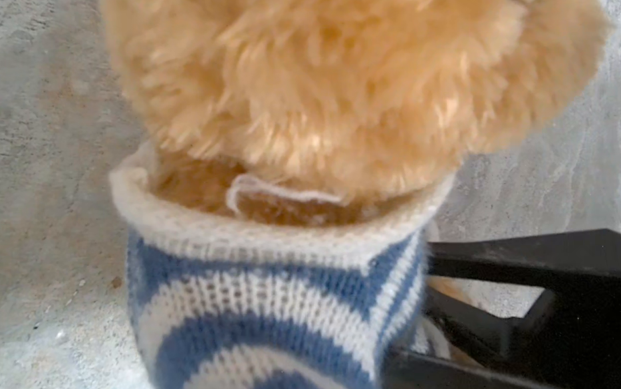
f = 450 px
From the viewpoint of this photo, the point at <131, 84> is 7.7 cm away.
The 3D distance between the point at <530, 73> and the point at <419, 152> comes to 2.6 cm.
From the viewpoint of this photo, the point at <419, 152> is 8.2 cm away.
The point at <390, 209> sits 9.0 cm from the camera.
The distance from the camera to the point at <102, 344> is 16.3 cm.
